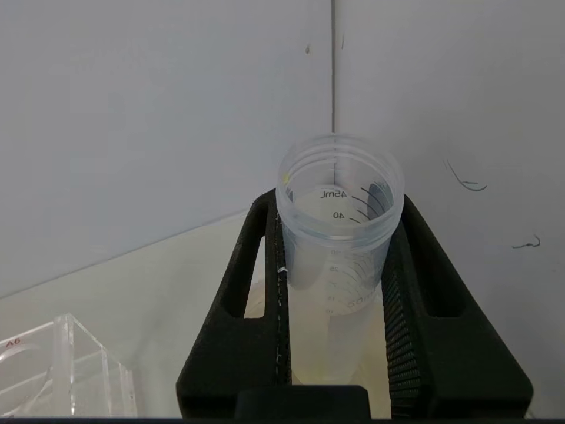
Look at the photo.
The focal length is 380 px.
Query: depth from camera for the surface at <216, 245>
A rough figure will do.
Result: 31 cm from the camera.
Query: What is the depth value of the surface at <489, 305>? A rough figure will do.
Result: The surface at <489, 305> sits about 20 cm away.
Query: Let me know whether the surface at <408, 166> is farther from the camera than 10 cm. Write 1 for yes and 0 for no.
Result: 1
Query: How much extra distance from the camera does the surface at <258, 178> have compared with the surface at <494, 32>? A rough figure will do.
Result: 17 cm.
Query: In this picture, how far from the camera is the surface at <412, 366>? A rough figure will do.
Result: It's 8 cm away.
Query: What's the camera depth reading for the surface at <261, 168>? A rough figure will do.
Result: Approximately 31 cm.
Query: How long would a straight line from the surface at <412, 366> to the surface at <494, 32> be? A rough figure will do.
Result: Straight line: 13 cm.
